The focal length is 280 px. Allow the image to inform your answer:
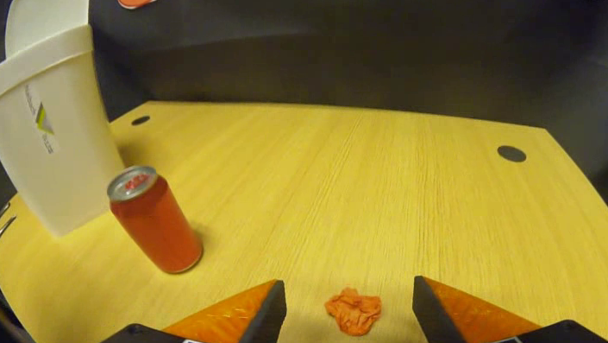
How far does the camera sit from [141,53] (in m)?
0.583

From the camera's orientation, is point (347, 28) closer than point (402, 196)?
No

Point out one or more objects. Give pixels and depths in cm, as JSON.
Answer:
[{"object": "crumpled paper", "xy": [354, 310], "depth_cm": 20.0}]

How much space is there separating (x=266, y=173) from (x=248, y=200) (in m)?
0.066

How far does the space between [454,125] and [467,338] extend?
1.663ft

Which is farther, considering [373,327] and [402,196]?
[402,196]

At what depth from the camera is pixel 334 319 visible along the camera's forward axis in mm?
203

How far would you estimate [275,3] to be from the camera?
0.442 metres

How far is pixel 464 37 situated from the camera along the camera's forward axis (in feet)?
1.258

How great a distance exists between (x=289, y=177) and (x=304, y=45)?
1.016ft

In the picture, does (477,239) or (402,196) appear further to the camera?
(402,196)

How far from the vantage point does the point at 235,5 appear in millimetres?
467

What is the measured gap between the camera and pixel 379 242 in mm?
270

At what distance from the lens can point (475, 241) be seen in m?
0.248

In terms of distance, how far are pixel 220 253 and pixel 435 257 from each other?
0.222 meters

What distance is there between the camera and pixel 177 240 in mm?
236

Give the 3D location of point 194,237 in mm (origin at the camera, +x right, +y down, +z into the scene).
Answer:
(-116, 77, 267)

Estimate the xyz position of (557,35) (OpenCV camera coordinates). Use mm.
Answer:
(467, -297, 293)
